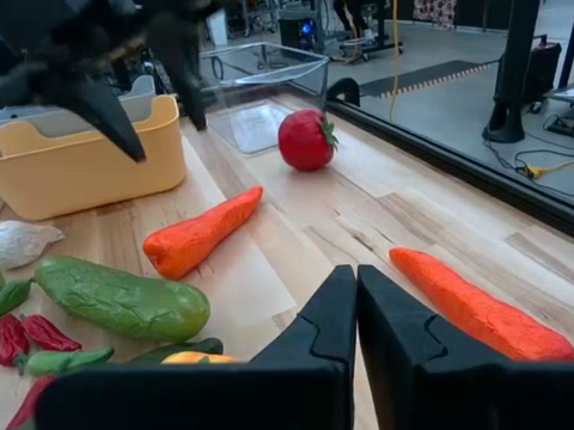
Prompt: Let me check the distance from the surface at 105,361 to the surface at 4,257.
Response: 0.172 meters.

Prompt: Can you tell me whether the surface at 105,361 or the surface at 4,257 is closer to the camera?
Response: The surface at 105,361.

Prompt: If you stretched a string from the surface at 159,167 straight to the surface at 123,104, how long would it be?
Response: 0.143 meters.

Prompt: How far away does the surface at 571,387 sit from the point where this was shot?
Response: 0.033 meters.

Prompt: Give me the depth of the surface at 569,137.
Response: 2.411 meters.

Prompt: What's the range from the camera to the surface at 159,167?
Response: 0.441 meters.

